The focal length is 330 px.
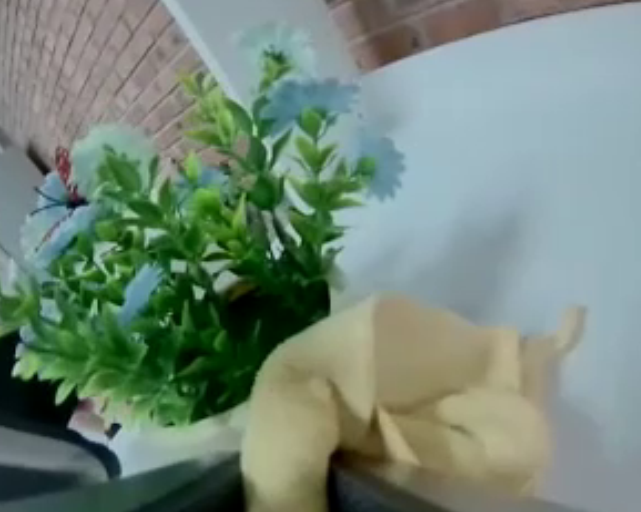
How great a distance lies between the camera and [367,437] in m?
0.103

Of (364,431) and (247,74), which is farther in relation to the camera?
(247,74)

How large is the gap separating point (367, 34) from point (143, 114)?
2.456 feet

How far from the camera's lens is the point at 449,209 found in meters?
0.278

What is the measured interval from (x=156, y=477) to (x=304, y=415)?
0.151 feet

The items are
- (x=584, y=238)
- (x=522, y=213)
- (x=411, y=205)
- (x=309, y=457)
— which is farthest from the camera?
(x=411, y=205)

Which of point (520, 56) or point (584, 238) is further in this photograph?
point (520, 56)

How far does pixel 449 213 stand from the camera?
27.5 centimetres

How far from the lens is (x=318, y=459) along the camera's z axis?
8.8 cm

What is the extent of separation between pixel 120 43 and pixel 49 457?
101.9cm

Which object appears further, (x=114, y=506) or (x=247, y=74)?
(x=247, y=74)

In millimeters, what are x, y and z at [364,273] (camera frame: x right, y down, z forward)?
(36, 14, 267)

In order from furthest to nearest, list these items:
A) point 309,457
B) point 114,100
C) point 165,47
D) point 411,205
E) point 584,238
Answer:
point 114,100
point 165,47
point 411,205
point 584,238
point 309,457

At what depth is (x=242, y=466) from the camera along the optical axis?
0.088 m

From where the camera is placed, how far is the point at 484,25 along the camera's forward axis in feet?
1.335

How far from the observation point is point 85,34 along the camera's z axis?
75.8 cm

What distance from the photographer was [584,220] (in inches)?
7.94

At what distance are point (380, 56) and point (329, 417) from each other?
1.885 ft

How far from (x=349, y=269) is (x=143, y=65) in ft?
2.835

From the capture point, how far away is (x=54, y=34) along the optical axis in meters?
0.807

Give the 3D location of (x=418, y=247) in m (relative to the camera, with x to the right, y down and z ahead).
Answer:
(0.077, -0.007, 0.261)

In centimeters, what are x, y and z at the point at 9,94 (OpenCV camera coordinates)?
(-161.2, -91.4, 127.1)

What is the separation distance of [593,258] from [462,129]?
24.7 centimetres
